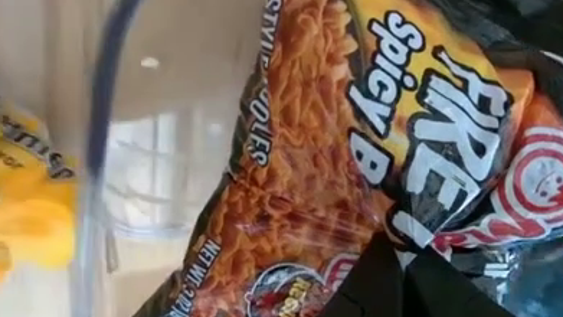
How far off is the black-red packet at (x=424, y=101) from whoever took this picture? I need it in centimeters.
Depth: 8.9 centimeters.

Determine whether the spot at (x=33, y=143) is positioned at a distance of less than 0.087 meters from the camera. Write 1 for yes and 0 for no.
0

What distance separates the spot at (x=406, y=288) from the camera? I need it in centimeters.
Depth: 7.8 centimeters.

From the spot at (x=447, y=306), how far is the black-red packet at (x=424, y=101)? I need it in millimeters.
approx 40 millimeters

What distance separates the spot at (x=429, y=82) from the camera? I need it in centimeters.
About 8.8 centimeters.

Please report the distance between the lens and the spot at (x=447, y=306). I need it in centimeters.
About 6.6 centimeters from the camera.

